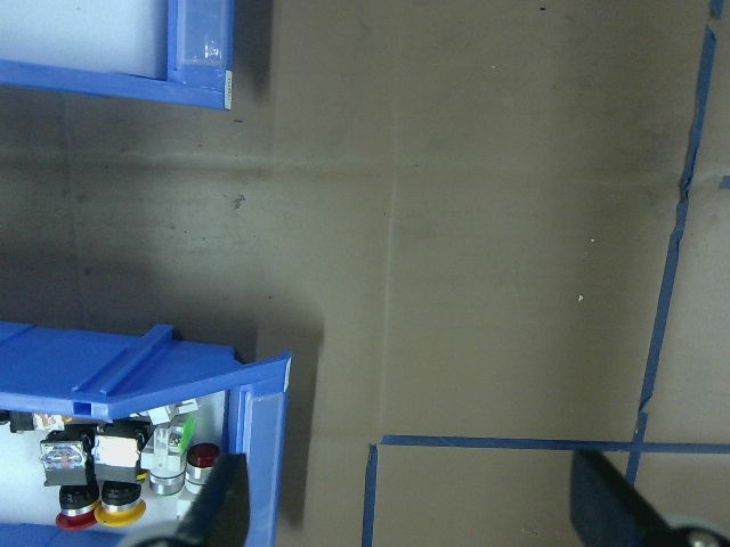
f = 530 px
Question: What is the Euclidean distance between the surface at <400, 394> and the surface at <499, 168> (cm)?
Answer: Around 20.9 cm

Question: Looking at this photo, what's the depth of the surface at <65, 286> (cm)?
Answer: Around 43.7 cm

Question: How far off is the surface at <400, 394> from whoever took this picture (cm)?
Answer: Around 46.2 cm

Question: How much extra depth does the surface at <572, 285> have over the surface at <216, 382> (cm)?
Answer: Around 7.8 cm

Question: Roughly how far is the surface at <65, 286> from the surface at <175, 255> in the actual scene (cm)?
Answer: Around 9.7 cm

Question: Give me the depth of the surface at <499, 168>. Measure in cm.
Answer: Around 41.6 cm

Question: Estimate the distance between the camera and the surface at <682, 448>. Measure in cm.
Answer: Around 47.7 cm

